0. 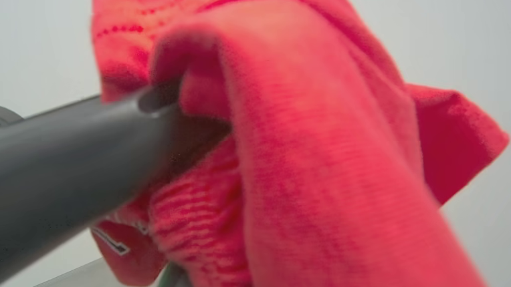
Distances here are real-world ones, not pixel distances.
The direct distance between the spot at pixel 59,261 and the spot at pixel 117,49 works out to 33 in.
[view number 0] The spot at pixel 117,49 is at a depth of 3 in.
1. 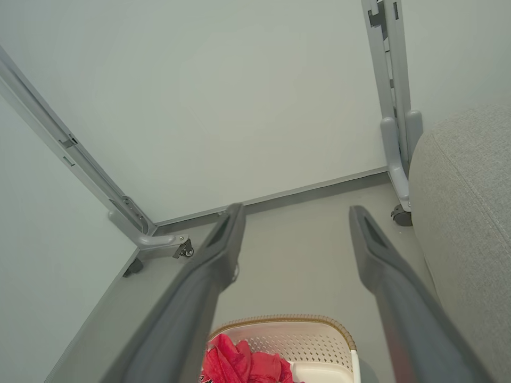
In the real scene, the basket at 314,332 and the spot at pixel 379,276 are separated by 17 in, point to point.
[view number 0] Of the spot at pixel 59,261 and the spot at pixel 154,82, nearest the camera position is the spot at pixel 154,82.
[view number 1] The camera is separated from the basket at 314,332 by 18 in.
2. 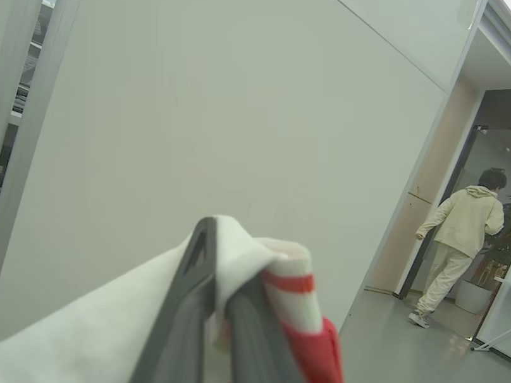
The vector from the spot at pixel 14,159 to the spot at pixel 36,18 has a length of 10 in.
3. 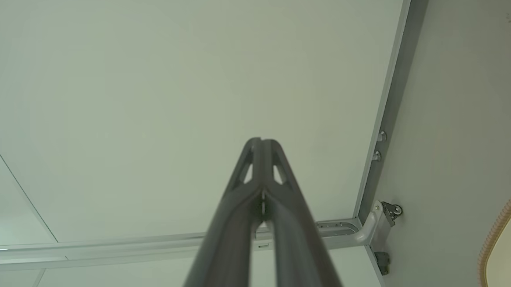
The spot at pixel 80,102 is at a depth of 31 in.
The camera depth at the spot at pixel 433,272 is 32 in.
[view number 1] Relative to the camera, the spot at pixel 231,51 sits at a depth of 27 in.
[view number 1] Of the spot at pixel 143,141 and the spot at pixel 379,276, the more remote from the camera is the spot at pixel 143,141.
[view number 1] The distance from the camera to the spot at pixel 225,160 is 35 in.
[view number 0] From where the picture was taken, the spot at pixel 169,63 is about 3 in away.
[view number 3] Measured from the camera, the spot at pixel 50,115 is 31 in away.
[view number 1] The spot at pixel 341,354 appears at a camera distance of 17 in.
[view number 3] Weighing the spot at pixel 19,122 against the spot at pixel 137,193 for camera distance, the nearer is the spot at pixel 19,122.
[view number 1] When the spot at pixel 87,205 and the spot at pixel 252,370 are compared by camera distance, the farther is the spot at pixel 87,205.
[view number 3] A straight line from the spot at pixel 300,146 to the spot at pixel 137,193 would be 23 in long.
